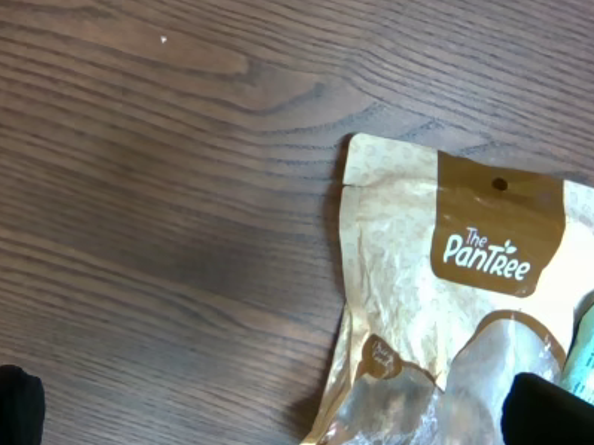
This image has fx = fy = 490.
### Depth to pixel (392, 20), please.
a. 0.24m
b. 0.14m
a

### I need the actual distance from pixel (454, 192) to pixel (110, 215), not the on-screen one.
a. 0.17m
b. 0.33m
a

### Give me the depth of pixel (387, 430).
a. 0.51m
b. 0.11m
c. 0.05m
d. 0.23m
d

### Measure how far pixel (392, 20) and pixel (216, 157) are from each other.
a. 0.11m
b. 0.07m
c. 0.19m
d. 0.32m
a

### Depth of pixel (262, 216) from the viewer?
a. 0.13m
b. 0.25m
c. 0.50m
b

### I want to know how far pixel (454, 192) is from the camera.
a. 1.64m
b. 0.45m
c. 0.23m
d. 0.86m
c

### What distance is pixel (110, 215) from the camera at?
a. 0.25m
b. 0.12m
c. 0.17m
d. 0.09m
a

### Quick one: depth of pixel (216, 157)?
a. 0.15m
b. 0.25m
b

